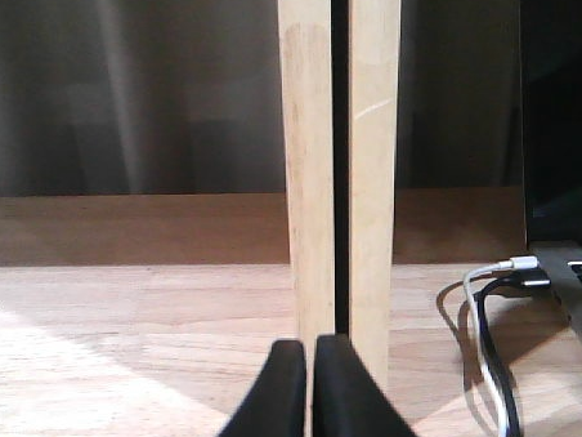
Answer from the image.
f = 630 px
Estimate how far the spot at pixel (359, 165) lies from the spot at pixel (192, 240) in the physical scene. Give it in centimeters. approximately 29 cm
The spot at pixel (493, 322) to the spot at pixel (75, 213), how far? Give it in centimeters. approximately 37 cm
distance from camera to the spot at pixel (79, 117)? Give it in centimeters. approximately 65 cm
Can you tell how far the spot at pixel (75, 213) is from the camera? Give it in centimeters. approximately 57 cm
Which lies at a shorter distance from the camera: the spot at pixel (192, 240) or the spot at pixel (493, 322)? the spot at pixel (493, 322)
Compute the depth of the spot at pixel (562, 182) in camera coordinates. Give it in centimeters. approximately 45 cm
